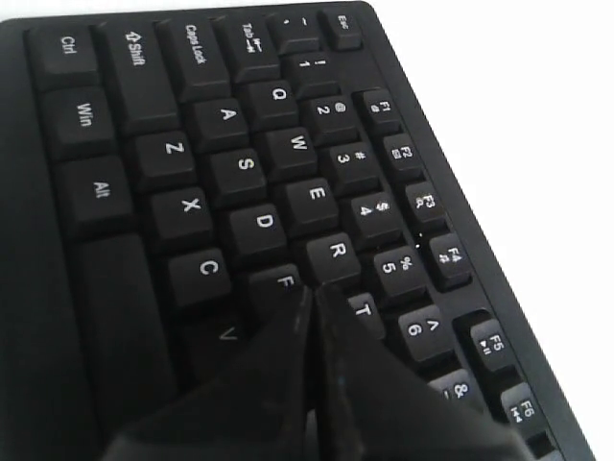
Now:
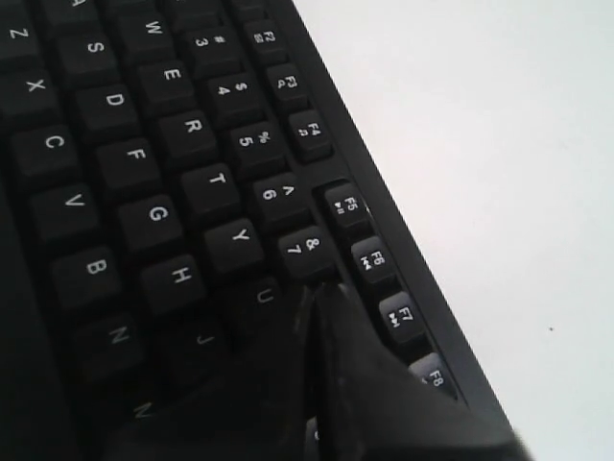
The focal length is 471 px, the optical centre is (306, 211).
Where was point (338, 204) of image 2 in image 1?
[483, 342]
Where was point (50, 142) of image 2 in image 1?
[204, 268]
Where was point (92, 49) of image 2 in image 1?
[242, 166]
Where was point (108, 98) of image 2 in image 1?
[258, 219]
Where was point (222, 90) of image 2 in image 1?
[363, 211]
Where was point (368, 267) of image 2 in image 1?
[519, 419]
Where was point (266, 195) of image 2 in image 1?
[411, 330]
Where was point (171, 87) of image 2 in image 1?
[315, 208]
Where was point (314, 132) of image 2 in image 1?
[453, 258]
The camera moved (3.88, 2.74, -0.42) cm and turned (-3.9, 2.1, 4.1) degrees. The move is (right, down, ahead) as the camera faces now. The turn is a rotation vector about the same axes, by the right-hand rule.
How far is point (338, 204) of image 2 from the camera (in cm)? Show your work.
Match in image 1: (483, 342)
Lens distortion: small
Without the rotation = (483, 342) rotated by (3.9, -2.1, -4.1) degrees = (469, 295)
Shift in x = 469 - 338 = 131 px
Pixels from centre = 469 - 306 = 163 px
Depth = (focal length * move right - pixels from centre * move ahead) / shift = (471 * 3.88 - 163 * (-0.42)) / 131 = (1827.48 - (-68.46)) / 131 = 1895.94 / 131 = 14.5 cm
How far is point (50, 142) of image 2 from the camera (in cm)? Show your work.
Match in image 1: (204, 268)
Lens distortion: small
Without the rotation = (204, 268) rotated by (3.9, -2.1, -4.1) degrees = (190, 244)
Shift in x = 190 - 50 = 140 px
Pixels from centre = 190 - 306 = -116 px
Depth = (focal length * move right - pixels from centre * move ahead) / shift = (471 * 3.88 - (-116) * (-0.42)) / 140 = (1827.48 - 48.72) / 140 = 1778.76 / 140 = 12.7 cm
